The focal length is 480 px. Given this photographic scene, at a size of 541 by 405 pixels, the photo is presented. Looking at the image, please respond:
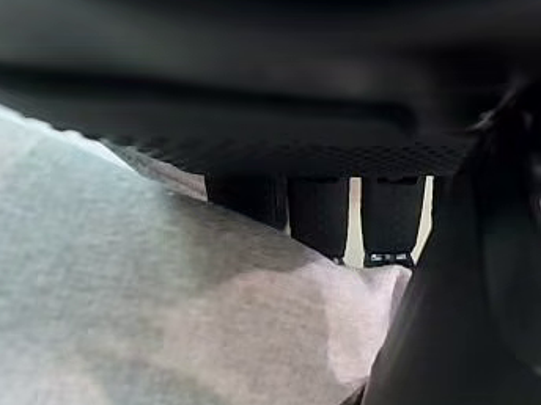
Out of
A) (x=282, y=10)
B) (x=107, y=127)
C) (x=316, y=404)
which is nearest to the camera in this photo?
(x=282, y=10)

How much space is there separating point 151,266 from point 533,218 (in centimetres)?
9.3

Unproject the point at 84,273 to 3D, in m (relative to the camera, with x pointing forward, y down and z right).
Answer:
(0.128, 0.018, -0.045)

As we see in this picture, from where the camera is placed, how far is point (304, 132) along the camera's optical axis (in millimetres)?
79

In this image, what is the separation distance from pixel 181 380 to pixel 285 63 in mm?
87

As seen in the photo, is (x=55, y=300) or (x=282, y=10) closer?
(x=282, y=10)

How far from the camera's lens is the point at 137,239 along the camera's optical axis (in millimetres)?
127

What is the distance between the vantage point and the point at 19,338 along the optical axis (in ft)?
0.395

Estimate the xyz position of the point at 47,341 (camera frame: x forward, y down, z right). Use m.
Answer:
(0.121, 0.033, -0.051)

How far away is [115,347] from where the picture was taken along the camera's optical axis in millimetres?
123

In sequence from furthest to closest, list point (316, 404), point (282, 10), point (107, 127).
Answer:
point (316, 404)
point (107, 127)
point (282, 10)

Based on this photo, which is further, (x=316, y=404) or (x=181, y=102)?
(x=316, y=404)

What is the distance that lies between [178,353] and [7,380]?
0.115 feet

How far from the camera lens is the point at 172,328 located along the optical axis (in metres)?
0.124

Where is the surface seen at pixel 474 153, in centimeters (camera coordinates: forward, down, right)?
(7.4, -0.8, 3.3)

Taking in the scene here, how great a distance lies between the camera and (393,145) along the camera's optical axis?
83 millimetres

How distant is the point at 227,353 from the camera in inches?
4.75

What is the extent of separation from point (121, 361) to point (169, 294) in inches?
0.74

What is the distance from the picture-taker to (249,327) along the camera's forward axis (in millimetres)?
120

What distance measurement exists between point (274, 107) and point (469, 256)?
0.038 metres

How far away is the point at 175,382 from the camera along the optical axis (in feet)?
0.397

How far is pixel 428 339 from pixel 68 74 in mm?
69

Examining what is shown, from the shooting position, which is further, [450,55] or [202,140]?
[202,140]
